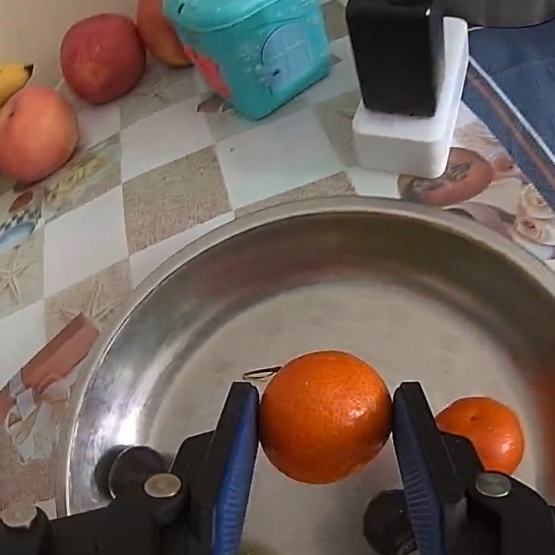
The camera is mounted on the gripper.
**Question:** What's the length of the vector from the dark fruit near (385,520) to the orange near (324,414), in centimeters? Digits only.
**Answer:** 7.6

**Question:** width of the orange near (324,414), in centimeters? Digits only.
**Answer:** 3.3

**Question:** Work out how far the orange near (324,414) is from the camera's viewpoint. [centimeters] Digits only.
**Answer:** 10.5

